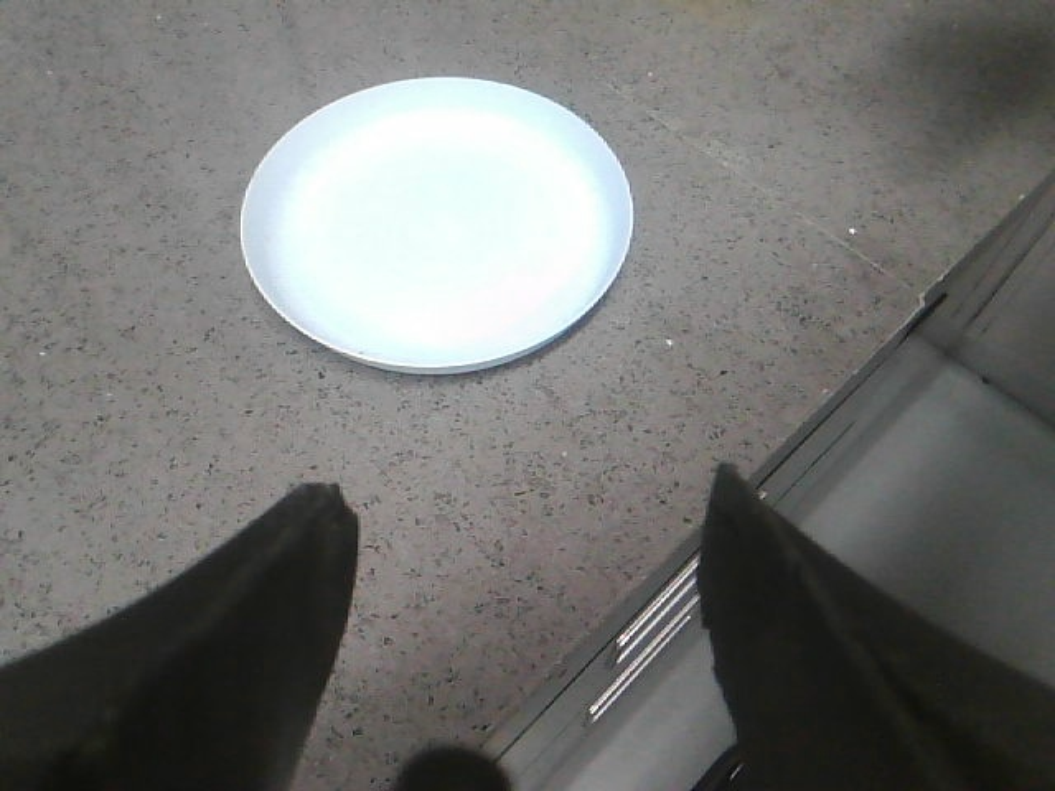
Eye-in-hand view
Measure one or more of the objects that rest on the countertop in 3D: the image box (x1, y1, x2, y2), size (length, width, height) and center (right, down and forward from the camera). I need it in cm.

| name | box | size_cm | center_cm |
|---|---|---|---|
| white plate | [241, 77, 633, 372] | [17.5, 17.4, 1.8] | [-4.3, -8.7, 39.1] |

